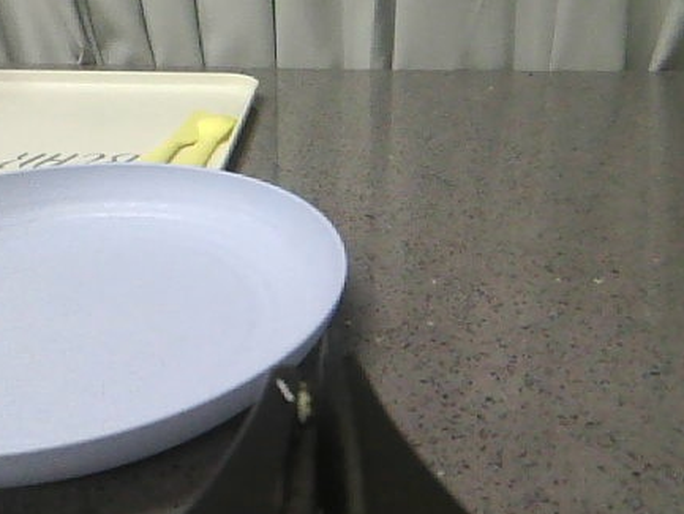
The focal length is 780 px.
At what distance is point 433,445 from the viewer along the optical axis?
0.257 metres

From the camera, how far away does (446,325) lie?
323 mm

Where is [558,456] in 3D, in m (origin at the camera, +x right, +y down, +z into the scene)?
(0.068, 0.062, 0.255)

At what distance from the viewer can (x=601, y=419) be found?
272mm

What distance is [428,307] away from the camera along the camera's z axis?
0.336 metres

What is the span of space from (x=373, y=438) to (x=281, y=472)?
0.48 inches

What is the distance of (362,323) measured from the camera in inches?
12.74

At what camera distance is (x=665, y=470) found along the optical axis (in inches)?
9.85

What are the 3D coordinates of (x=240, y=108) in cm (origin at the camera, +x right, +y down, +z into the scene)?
(-7.9, -11.6, 59.8)

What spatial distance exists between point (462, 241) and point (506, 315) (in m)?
0.073

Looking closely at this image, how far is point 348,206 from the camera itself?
436mm

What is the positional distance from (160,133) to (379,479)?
19.35 inches

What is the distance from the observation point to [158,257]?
0.364 m

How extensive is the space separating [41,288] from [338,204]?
0.169m

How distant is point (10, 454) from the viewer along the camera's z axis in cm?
20.1

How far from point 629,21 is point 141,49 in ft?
1.506

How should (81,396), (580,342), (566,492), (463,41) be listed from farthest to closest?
(463,41)
(580,342)
(81,396)
(566,492)

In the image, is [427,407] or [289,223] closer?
[427,407]

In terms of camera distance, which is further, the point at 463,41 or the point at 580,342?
the point at 463,41

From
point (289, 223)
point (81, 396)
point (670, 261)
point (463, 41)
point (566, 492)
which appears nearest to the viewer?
point (566, 492)

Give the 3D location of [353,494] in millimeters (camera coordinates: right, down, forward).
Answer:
(1, 24, 80)

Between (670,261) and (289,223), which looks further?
(670,261)
